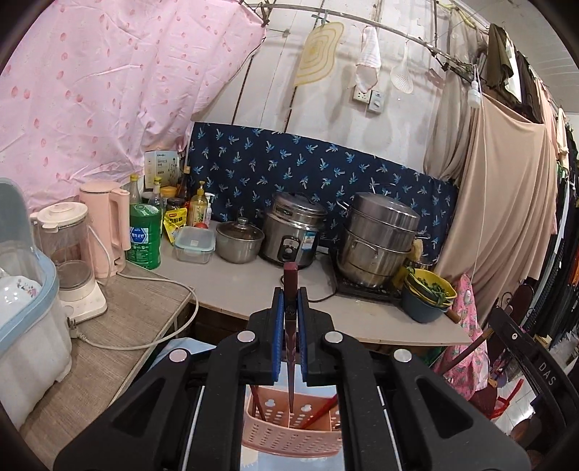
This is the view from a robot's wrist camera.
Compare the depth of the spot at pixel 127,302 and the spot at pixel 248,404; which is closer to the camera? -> The spot at pixel 248,404
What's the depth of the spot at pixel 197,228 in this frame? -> 841mm
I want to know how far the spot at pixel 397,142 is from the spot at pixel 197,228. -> 1097mm
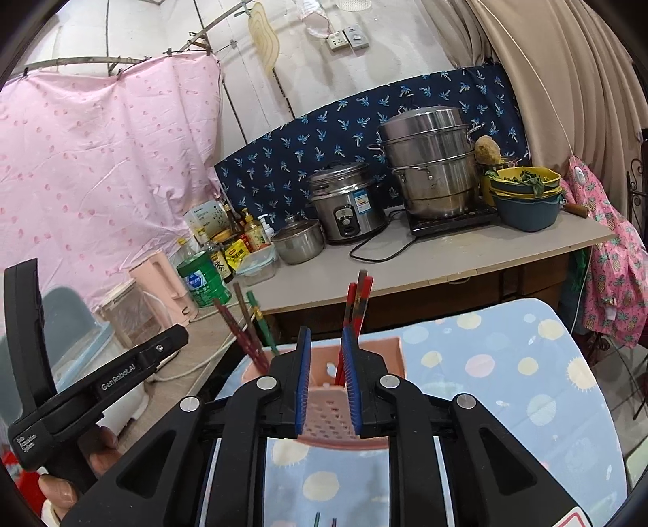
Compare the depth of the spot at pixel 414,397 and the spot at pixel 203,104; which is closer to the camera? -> The spot at pixel 414,397
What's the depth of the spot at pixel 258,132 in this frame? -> 1090mm
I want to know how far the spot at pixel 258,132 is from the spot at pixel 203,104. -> 330mm
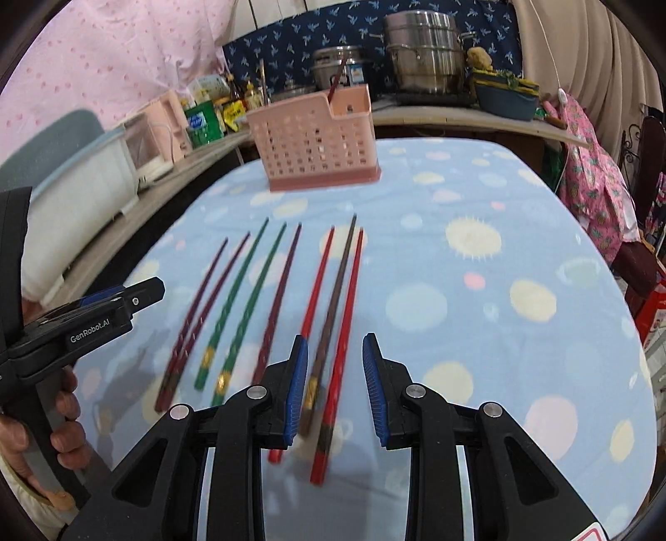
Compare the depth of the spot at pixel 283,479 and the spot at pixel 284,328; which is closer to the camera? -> The spot at pixel 283,479
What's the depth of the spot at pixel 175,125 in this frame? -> 593mm
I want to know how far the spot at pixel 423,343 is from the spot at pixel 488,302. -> 67mm
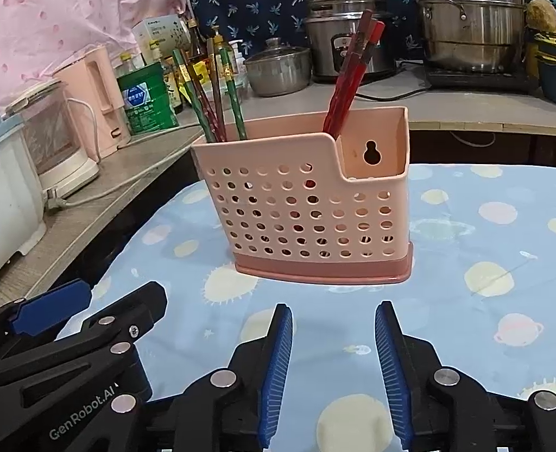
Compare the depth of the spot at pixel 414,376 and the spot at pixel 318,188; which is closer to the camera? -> The spot at pixel 414,376
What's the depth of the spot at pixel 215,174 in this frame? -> 300mm
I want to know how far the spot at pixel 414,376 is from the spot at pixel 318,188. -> 201mm
